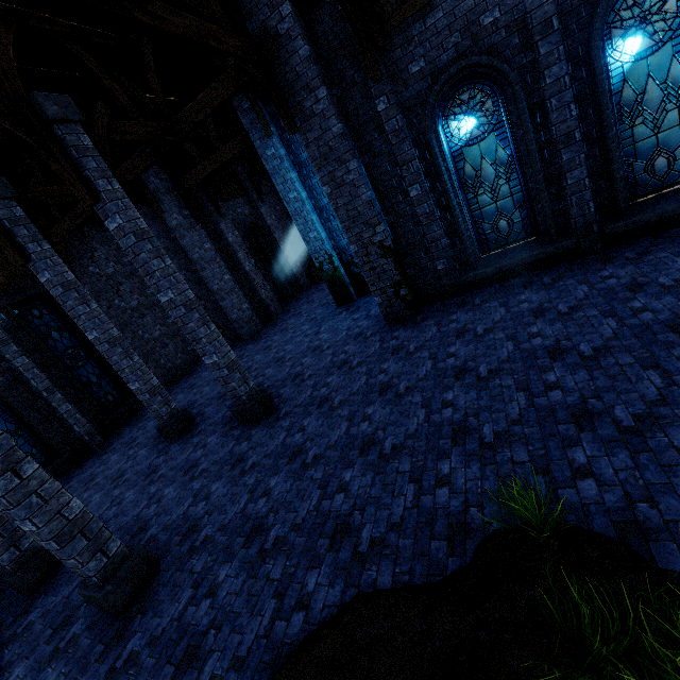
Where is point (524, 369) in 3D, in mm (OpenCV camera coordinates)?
(2942, 466, 5426)

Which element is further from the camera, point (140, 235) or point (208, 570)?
point (140, 235)

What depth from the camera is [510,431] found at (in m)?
4.50

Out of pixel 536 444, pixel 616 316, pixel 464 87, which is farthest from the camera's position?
pixel 464 87

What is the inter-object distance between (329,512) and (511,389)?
3.23 m

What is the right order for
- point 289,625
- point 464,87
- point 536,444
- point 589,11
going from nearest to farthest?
point 289,625 → point 536,444 → point 589,11 → point 464,87

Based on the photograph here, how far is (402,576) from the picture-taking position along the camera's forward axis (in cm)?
354

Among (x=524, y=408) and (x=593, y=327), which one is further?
(x=593, y=327)

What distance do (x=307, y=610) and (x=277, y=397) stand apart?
544cm

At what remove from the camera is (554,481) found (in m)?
3.67

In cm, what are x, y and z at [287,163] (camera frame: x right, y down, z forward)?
(-176, -593, 1139)

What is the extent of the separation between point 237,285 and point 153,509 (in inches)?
412

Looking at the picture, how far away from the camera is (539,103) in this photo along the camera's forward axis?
6727 millimetres

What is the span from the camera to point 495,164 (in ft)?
25.4

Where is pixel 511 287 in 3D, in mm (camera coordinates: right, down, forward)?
(4093, -1254, 8109)

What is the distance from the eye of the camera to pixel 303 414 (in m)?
7.41

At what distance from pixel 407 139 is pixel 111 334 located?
8635 millimetres

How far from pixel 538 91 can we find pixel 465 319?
15.2 feet

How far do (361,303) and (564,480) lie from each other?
9.63 meters

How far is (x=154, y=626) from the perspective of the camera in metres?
4.42

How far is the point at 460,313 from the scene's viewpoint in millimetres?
8133

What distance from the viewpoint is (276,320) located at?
16.7 meters

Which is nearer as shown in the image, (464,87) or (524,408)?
(524,408)
